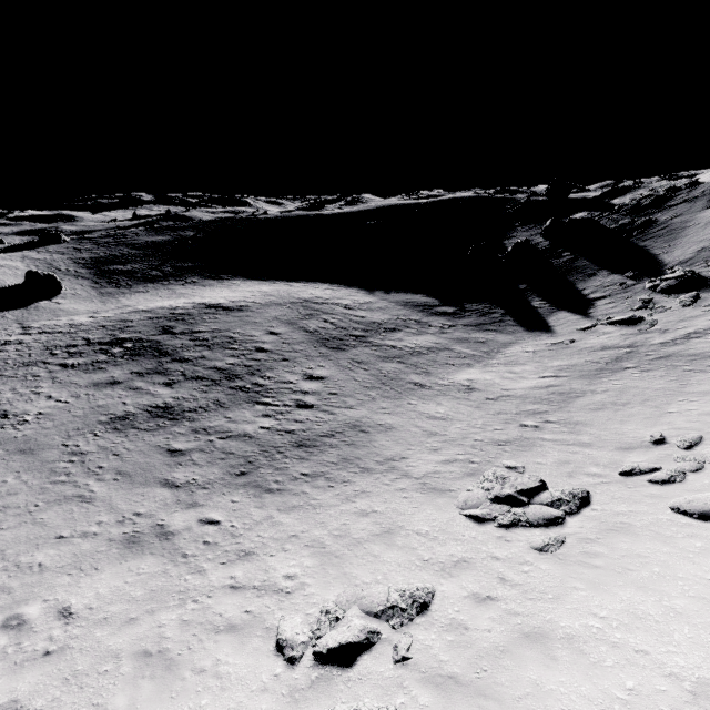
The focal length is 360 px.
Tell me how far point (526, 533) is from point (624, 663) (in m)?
3.72

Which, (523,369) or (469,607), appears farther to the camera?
(523,369)

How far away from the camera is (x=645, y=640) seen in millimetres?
6094

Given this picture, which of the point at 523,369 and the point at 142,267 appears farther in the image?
the point at 142,267

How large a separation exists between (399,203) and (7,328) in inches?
2427

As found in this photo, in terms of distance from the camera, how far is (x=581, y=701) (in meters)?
5.45

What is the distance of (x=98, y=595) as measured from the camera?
8984mm

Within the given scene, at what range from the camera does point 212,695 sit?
6.46m

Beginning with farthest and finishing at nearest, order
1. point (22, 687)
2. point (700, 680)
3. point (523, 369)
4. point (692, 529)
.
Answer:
point (523, 369)
point (692, 529)
point (22, 687)
point (700, 680)

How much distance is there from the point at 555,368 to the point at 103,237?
238 feet

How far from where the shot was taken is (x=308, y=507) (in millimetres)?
11914

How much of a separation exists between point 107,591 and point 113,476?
5.64 metres

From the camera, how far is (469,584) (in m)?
8.24

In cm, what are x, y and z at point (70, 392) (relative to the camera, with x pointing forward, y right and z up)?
(1989, -1594, -208)

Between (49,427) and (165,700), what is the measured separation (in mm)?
15386

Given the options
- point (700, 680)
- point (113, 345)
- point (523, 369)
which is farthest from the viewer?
point (113, 345)

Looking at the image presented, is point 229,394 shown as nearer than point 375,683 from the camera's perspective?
No

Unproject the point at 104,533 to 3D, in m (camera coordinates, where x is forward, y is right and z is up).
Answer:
(11.04, -7.78, -5.54)

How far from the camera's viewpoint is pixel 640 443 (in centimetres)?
1245

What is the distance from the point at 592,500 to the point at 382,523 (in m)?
6.19

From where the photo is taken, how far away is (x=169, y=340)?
2639 cm

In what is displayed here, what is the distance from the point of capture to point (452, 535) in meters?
9.81

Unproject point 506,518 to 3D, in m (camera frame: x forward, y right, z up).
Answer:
(10.05, 4.29, -4.63)
